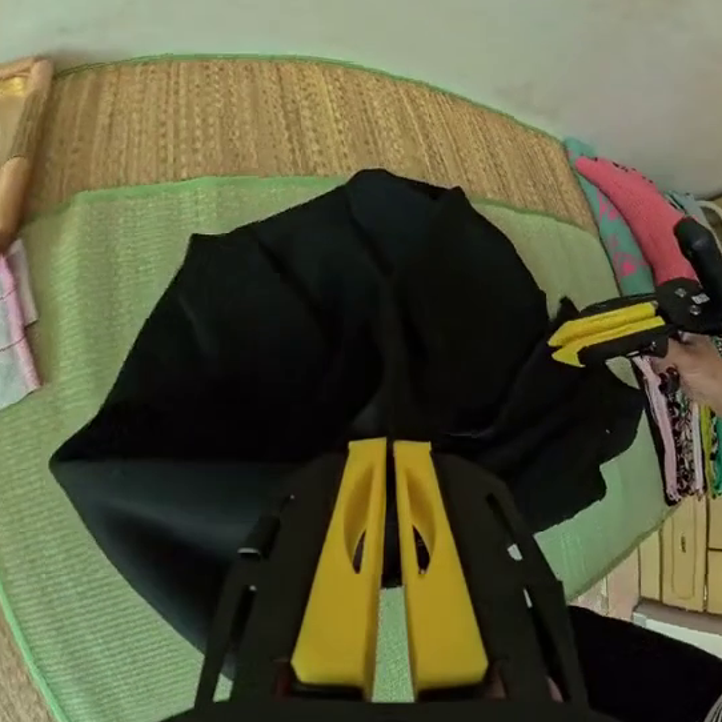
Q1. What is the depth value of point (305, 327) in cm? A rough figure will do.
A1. 33 cm

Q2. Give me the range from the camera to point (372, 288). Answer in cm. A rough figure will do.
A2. 37 cm

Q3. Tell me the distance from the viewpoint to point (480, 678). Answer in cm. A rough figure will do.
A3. 5 cm

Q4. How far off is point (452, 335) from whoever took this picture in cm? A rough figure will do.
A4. 40 cm

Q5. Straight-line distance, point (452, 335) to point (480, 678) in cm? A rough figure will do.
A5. 37 cm

